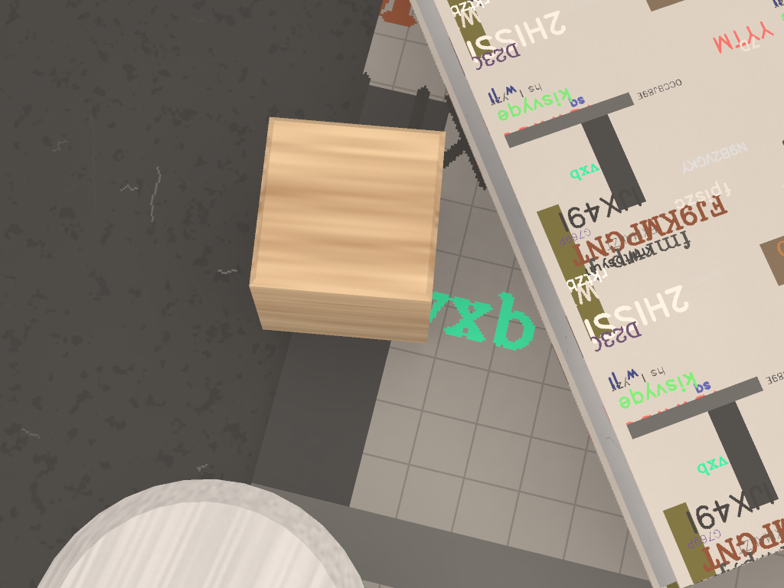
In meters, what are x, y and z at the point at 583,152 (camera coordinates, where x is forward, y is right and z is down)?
(0.345, 0.046, -0.034)

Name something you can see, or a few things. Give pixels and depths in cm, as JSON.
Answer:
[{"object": "block", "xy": [347, 230], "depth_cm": 32.6}]

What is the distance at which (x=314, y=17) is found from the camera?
0.387 metres

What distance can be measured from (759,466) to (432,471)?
0.078 metres

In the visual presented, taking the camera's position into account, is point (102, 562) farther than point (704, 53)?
No

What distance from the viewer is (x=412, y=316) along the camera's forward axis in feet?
1.104

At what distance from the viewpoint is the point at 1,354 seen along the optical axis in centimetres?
36.1

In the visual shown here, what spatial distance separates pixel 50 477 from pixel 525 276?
0.417ft

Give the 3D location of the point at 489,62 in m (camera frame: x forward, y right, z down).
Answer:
(0.351, 0.024, -0.056)

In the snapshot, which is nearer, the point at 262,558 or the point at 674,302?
the point at 262,558

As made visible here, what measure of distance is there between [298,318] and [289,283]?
0.025 meters

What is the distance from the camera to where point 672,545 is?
31.9 centimetres

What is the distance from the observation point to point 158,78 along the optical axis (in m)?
0.382

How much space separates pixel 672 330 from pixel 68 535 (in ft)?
0.497

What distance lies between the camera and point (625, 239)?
33.9 cm

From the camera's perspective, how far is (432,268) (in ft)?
1.066

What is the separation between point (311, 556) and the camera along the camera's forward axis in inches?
8.42
